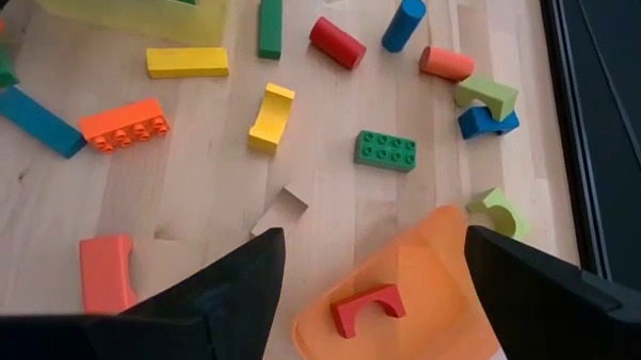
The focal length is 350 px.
sideways and vertical correction to aim the gripper at the red block at pixel (331, 39)? 23 millimeters left, 76 millimeters up
In the end effector's frame, what displacement reaches the green bar at pixel (273, 39)? 86 millimeters left, 75 millimeters up, 314 millimeters forward
What's the sideways correction so the jaws line up with the long yellow block at pixel (172, 62)? 179 millimeters left
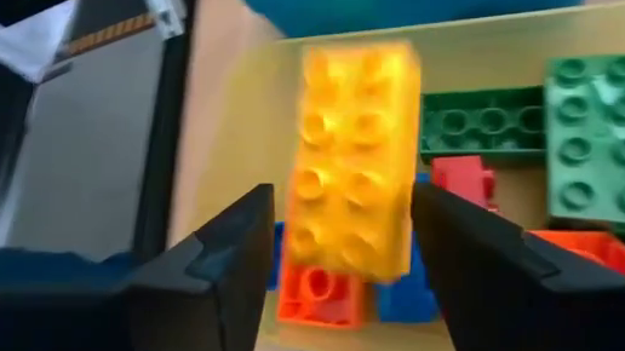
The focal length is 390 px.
sideways and vertical correction to aim the gripper at the blue block at pixel (407, 306)? 27 millimeters right, 54 millimeters down
In the end effector's frame, what displacement reaches the green brick at pixel (603, 162)? 91 millimeters right, 2 millimeters up, 26 millimeters forward
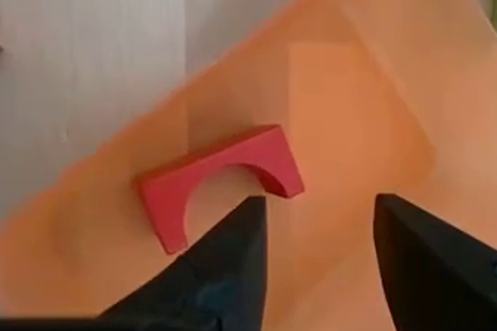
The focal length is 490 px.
sideways and vertical correction to aim the gripper at the orange tray at pixel (376, 69)? 42 millimeters right, 4 millimeters up
